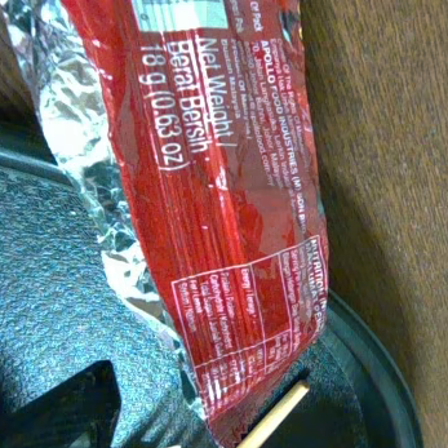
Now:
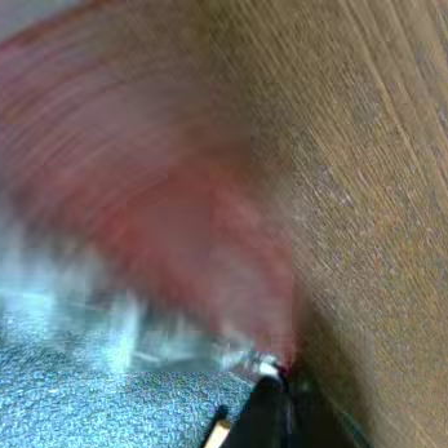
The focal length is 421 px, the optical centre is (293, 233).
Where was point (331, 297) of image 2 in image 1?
[417, 300]
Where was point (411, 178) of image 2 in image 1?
out of view
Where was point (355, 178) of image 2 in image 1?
out of view
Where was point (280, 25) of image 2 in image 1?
out of view
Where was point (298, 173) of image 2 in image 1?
[428, 189]
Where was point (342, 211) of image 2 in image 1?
out of view
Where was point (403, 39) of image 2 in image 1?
out of view
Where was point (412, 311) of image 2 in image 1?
out of view
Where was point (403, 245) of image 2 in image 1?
out of view
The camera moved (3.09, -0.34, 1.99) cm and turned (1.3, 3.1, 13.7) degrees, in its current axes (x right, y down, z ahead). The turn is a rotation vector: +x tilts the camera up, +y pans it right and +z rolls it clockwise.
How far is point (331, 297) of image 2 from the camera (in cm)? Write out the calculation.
Match in image 1: (417, 300)
Lens distortion: small
Without the rotation = (417, 300) rotated by (-1.3, -3.1, -13.7) degrees = (406, 280)
Shift in x = 406 - 331 = 75 px
Pixels from centre = 406 - 293 = 113 px
Depth = (focal length * move right - pixels from centre * move ahead) / shift = (421 * 3.09 - 113 * 1.99) / 75 = (1300.89 - 224.87) / 75 = 1076.02 / 75 = 14.3 cm
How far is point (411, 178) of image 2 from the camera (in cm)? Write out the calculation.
Match in image 1: out of view, so can't triangulate
Depth ~ 13.7 cm
